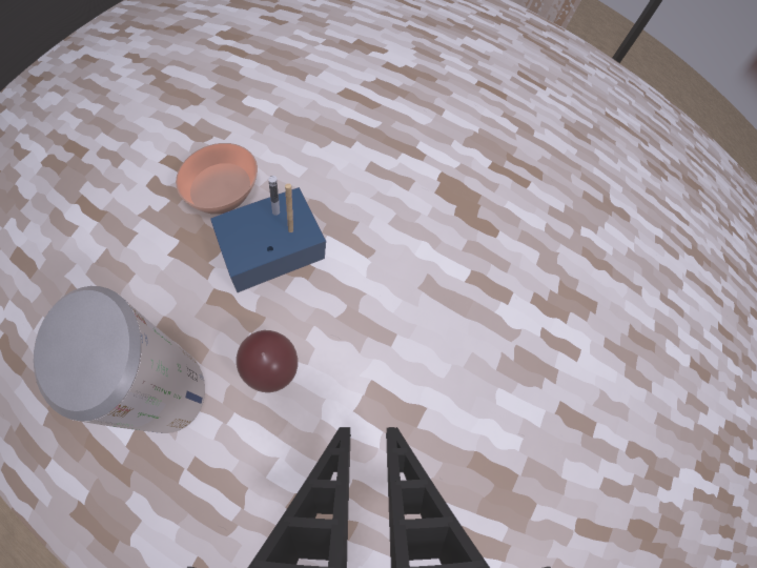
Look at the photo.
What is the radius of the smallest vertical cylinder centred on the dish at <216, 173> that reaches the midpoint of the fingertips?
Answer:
9.3 inches
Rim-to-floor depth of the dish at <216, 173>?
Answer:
0.8 inches
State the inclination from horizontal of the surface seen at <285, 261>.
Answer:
89 deg
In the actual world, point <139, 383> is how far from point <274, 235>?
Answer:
6.2 inches
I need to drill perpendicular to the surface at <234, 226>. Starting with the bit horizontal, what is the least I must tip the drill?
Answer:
90 deg
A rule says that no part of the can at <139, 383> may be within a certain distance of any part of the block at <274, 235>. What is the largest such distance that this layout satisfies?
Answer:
2.4 inches
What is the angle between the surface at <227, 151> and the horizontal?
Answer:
69 deg
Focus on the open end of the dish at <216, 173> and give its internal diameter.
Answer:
2.8 inches
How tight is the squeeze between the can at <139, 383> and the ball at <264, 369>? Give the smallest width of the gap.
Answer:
1.1 inches
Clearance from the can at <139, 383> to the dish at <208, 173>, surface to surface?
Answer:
4.4 inches
